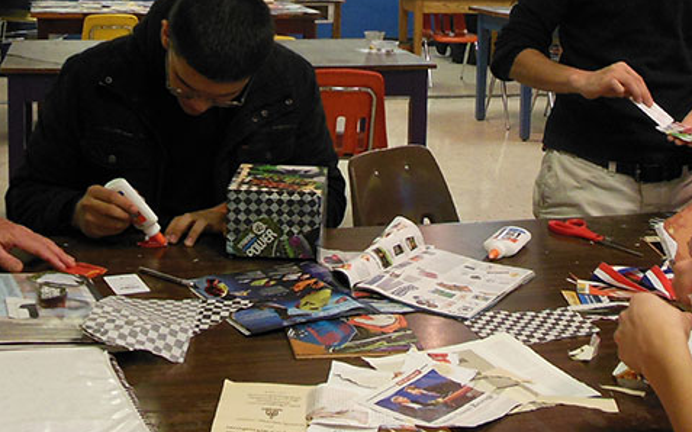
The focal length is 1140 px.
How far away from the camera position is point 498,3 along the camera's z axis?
935 centimetres

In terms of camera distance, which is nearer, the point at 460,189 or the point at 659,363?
the point at 659,363

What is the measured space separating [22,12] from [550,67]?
5.57 metres

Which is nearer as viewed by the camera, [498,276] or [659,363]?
[659,363]

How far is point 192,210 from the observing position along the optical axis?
240 centimetres

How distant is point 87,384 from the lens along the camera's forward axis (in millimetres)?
1406

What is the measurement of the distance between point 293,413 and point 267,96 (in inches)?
42.4

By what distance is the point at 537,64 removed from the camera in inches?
102

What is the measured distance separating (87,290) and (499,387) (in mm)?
673

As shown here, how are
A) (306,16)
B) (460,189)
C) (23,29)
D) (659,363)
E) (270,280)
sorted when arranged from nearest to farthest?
1. (659,363)
2. (270,280)
3. (460,189)
4. (306,16)
5. (23,29)

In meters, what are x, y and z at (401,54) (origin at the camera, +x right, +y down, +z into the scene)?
(0.25, -0.73, 5.09)

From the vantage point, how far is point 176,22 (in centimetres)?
214

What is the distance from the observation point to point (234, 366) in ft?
5.13

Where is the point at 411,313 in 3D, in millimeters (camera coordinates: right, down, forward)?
(104, 155, 1819)

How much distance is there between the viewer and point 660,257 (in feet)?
7.01

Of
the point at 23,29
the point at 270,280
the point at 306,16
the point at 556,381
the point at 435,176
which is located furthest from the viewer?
the point at 23,29

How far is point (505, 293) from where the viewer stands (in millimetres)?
1923

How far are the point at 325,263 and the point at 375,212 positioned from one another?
26.1 inches

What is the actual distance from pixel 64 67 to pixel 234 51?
47cm

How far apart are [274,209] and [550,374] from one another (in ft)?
2.17

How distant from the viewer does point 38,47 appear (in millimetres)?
5198

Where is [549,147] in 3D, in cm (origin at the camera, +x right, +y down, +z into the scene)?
(49, -17, 274)

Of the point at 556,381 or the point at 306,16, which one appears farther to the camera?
the point at 306,16
